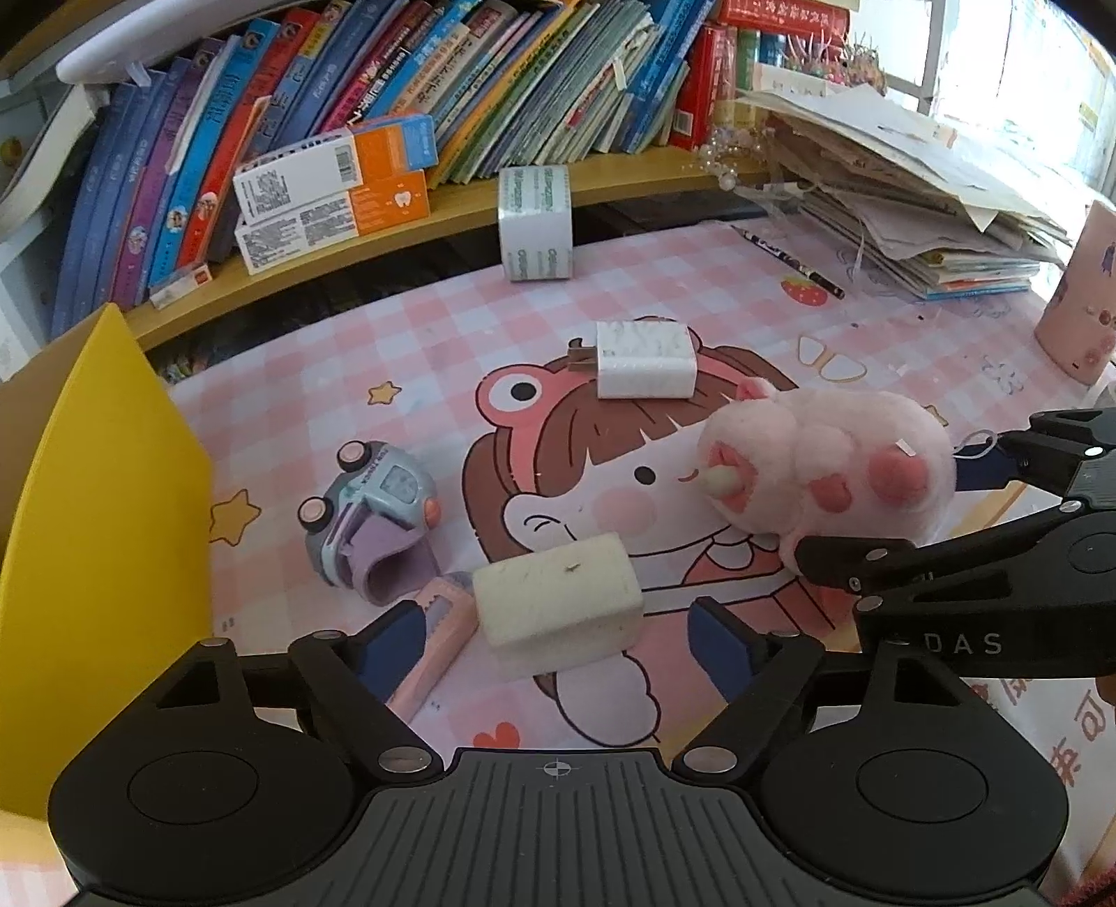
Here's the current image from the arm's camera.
Work out how far the pink plush pig seen at (803,461) is from the camera's viewpoint. Round it. Say it as you would aloud. -> Seven inches.
Planning a pinch grasp on the white block seen at (567,605): how wide is it? Round it. Say it as you would aloud. -> Two inches.
